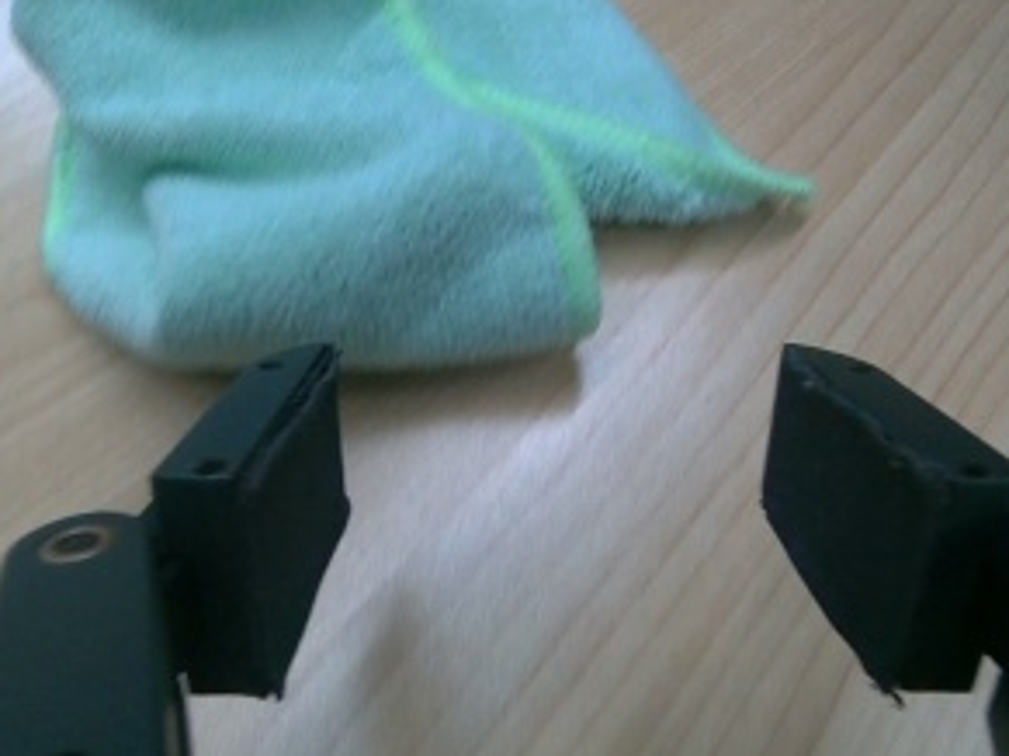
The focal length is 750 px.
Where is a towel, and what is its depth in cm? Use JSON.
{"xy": [345, 161], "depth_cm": 15.5}
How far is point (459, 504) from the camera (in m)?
0.146
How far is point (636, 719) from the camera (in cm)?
12.9
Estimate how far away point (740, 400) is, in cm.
15.9
